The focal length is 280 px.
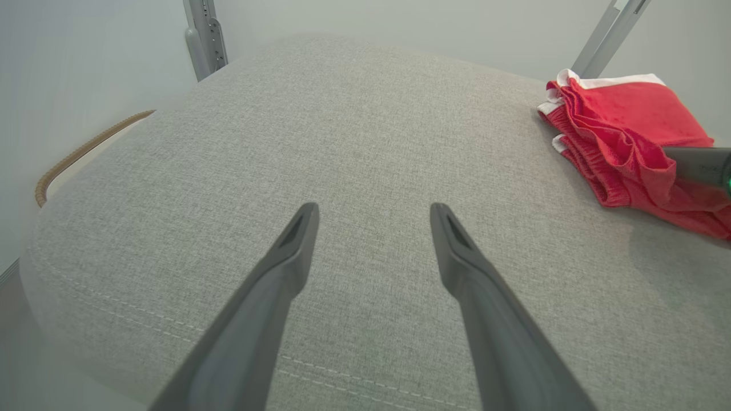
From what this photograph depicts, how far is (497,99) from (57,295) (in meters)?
0.43

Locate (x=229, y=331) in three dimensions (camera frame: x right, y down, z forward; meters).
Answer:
(-0.030, 0.030, 0.060)

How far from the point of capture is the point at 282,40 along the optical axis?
1.384 ft

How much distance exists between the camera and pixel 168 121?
0.827 ft

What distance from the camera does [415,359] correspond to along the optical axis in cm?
15.4

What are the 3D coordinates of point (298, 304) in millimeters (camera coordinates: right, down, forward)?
(-39, 64, 162)

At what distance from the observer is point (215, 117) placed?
253 millimetres

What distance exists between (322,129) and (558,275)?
21.4 centimetres

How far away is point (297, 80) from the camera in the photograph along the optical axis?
312 mm

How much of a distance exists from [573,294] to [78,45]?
0.72 meters

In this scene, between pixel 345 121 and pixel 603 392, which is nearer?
pixel 603 392

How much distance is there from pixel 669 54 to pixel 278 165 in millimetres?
907

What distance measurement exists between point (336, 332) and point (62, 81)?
0.59 m

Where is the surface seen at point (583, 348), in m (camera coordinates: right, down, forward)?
(0.132, 0.092, 0.162)

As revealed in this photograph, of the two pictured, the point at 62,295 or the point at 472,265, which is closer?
the point at 472,265

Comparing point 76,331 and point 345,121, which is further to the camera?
point 345,121

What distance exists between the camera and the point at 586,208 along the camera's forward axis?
0.733ft

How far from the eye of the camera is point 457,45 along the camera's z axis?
0.69m

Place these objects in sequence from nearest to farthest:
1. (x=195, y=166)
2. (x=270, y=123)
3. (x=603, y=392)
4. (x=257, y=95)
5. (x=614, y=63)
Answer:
(x=603, y=392) < (x=195, y=166) < (x=270, y=123) < (x=257, y=95) < (x=614, y=63)

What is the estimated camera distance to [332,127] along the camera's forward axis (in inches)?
10.00

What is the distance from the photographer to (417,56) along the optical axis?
1.344 feet

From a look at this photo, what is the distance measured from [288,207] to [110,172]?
0.14 metres

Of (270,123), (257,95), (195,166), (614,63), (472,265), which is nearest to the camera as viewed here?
(472,265)
